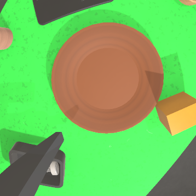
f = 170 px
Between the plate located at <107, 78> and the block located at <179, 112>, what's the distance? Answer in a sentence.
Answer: Measured point to point, the plate located at <107, 78> and the block located at <179, 112> are 14.1cm apart.
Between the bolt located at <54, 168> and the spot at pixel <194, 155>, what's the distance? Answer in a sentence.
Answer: Measured point to point, the bolt located at <54, 168> and the spot at pixel <194, 155> are 118.8cm apart.
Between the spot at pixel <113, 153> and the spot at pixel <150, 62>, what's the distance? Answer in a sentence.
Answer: Measured point to point, the spot at pixel <113, 153> and the spot at pixel <150, 62> are 20.7cm apart.
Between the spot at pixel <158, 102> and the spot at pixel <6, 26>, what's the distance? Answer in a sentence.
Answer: Measured point to point, the spot at pixel <158, 102> and the spot at pixel <6, 26> are 33.6cm apart.
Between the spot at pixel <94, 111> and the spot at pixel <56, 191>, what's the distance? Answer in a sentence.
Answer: Measured point to point, the spot at pixel <94, 111> and the spot at pixel <56, 191> are 25.0cm apart.
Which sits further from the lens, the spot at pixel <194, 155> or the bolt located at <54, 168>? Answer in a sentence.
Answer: Checking the bolt located at <54, 168> against the spot at pixel <194, 155>, the farther from the camera turns out to be the spot at pixel <194, 155>.
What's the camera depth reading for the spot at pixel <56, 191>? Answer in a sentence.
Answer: In camera coordinates, the spot at pixel <56, 191> has a depth of 39.5cm.
